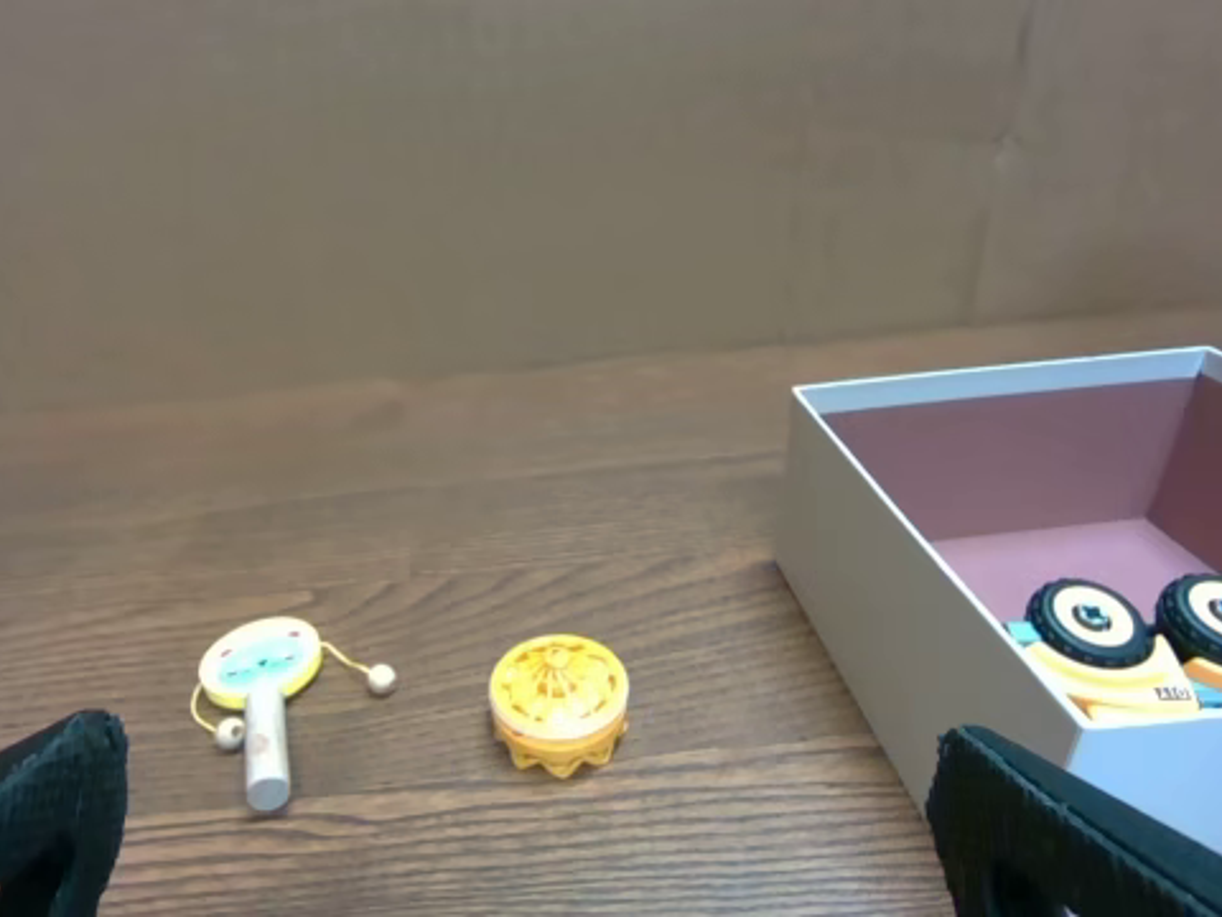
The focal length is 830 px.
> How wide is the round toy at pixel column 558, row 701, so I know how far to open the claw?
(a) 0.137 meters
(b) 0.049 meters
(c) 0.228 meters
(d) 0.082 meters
b
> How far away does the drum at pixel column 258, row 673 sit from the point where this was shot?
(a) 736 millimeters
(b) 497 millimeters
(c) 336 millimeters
c
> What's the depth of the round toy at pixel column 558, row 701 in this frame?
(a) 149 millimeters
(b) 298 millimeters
b
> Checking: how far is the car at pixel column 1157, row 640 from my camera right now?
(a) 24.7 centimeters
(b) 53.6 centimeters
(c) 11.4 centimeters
a
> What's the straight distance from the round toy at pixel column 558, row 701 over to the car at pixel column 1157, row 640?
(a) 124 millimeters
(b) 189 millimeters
b
